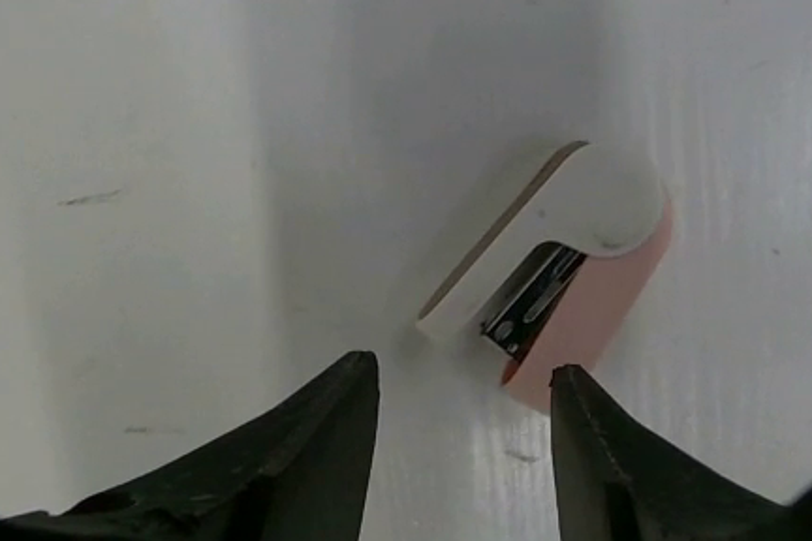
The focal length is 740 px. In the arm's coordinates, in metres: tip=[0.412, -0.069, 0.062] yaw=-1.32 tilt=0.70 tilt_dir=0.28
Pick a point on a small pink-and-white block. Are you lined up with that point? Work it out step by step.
Small pink-and-white block: pixel (549, 267)
Going straight down, the gripper lands at: (472, 333)
Offset right in the picture ≈ 0.018 m
Offset up in the picture ≈ 0.018 m
Picture right, in the arm's axes = (cos(yaw), sin(yaw)) = (cos(-1.32), sin(-1.32)) = (0.248, -0.969)
Picture up, in the arm's axes = (-sin(yaw), cos(yaw)) = (0.969, 0.248)
Move = offset right × picture right + offset up × picture up = 0.018 × (0.248, -0.969) + 0.018 × (0.969, 0.248) = (0.022, -0.013) m
Goal = tip + move = (0.412, -0.069) + (0.022, -0.013) = (0.434, -0.082) m
Length of the move = √(0.022² + (-0.013)²) = 0.026 m
Lined up (within 0.02 m)? 0.026 ≥ 0.02, so no
